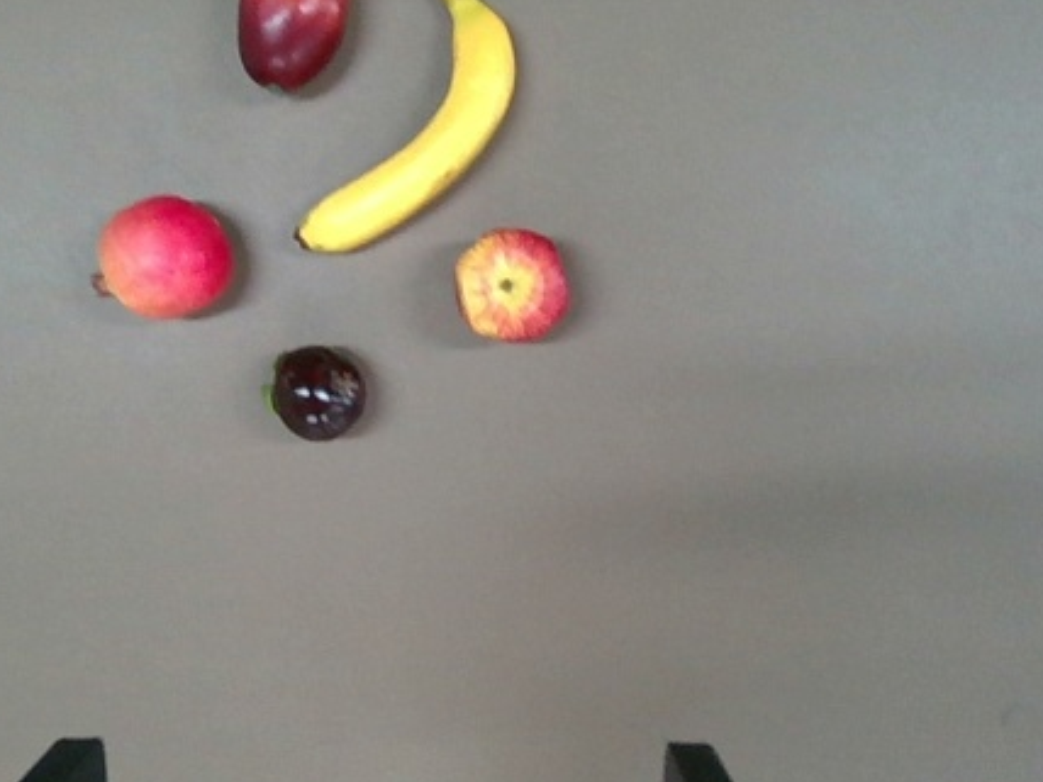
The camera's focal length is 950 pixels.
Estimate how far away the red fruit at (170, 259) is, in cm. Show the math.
True size ≈ 8.0 cm
Edges: (101, 236), (230, 279)
Apparent size = √((230 − 101)² + (279 − 236)²) = 136 px
Depth = focal length × true size / apparent size = 950 × 8.0 / 136 = 55.9 cm
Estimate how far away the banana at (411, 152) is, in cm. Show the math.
True size ≈ 16.3 cm
Edges: (359, 247), (491, 11)
Apparent size = √((491 − 359)² + (247 − 11)²) = 270 px
Depth = focal length × true size / apparent size = 950 × 16.3 / 270 = 57.4 cm
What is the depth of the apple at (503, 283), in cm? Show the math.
True size ≈ 6.7 cm
Edges: (456, 283), (569, 283)
Apparent size = 569 − 456 = 113 px
Depth = focal length × true size / apparent size = 950 × 6.7 / 113 = 56.3 cm
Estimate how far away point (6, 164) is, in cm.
61.9
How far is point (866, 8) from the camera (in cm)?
58.3
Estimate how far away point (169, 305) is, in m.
0.574
